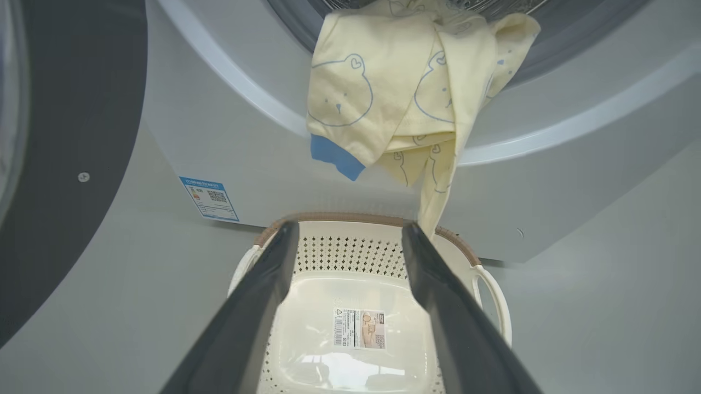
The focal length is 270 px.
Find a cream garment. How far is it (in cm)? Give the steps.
Location: (414, 62)
Endpoints: (317, 40), (473, 122)
Span in pixels = √((473 - 317)² + (122 - 40)²) = 176 px
Real span ≈ 15.2 cm
Distance from the camera = focal length × real span / span in pixels = 270 × 15.2 / 176 = 23.3 cm
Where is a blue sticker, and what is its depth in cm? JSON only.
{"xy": [208, 195], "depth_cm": 42.4}
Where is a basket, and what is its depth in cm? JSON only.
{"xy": [351, 345], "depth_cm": 38.9}
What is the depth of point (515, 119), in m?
0.274
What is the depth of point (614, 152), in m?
0.266
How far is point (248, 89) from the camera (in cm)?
26.7
